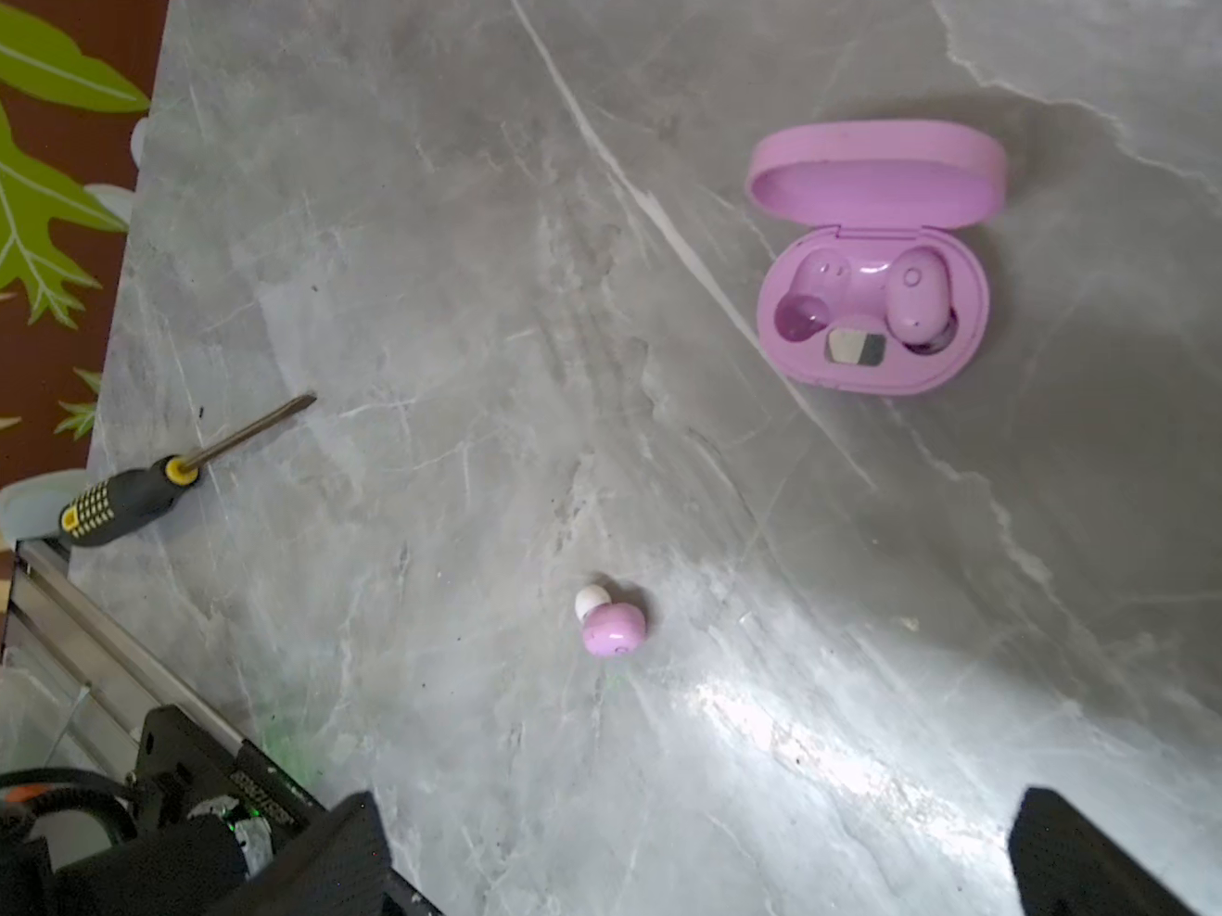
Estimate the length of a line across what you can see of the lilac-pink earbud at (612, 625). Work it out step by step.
Actual size ≈ 2.2 cm
Edges: (602, 587), (620, 655)
Apparent size = √((620 − 602)² + (655 − 587)²) = 70 px
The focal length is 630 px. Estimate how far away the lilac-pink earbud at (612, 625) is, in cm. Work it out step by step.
Depth = focal length × actual size / apparent size = 630 × 2.2 / 70 = 19.8 cm
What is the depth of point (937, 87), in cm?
17.6
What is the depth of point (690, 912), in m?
0.20
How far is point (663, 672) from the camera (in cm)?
20.7
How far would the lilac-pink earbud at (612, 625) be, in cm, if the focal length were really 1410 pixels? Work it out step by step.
Depth = focal length × actual size / apparent size = 1410 × 2.2 / 70 = 44.3 cm
